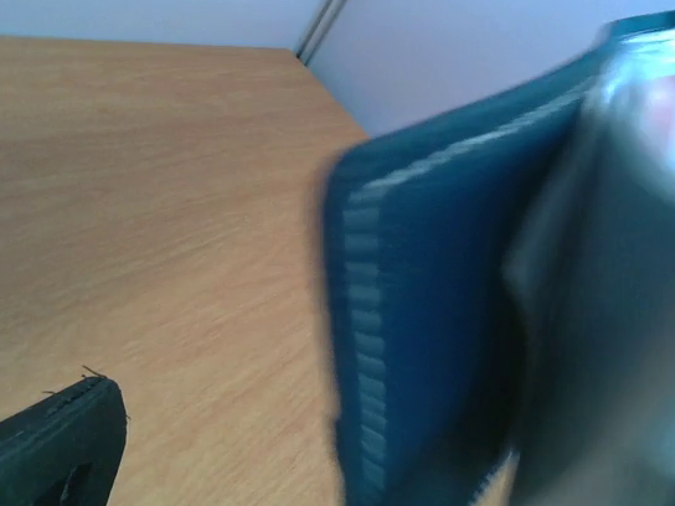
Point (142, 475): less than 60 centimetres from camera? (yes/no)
yes
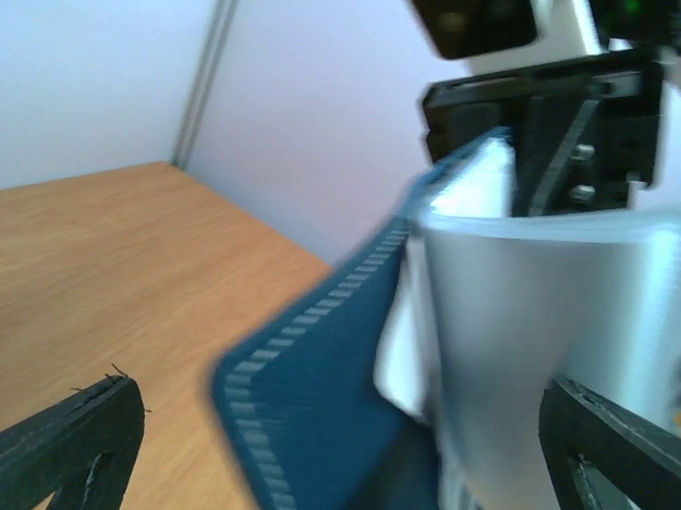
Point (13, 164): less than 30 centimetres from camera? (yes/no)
no
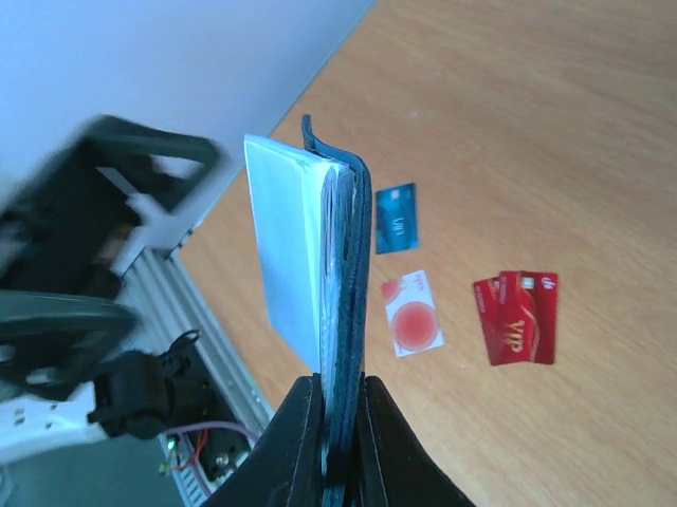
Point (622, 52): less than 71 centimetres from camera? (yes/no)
yes
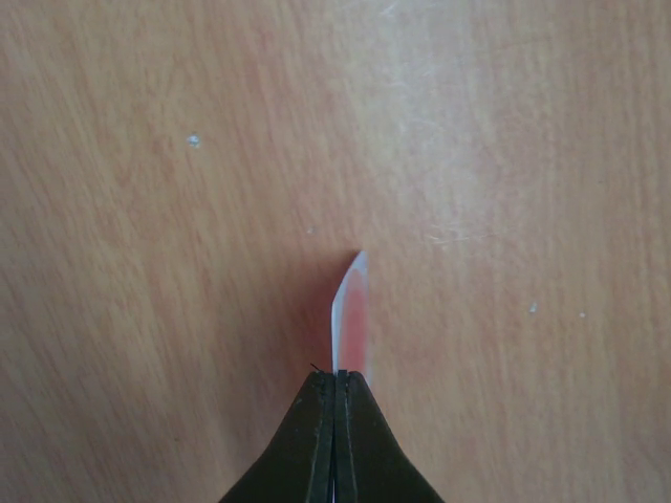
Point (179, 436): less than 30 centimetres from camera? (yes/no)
yes
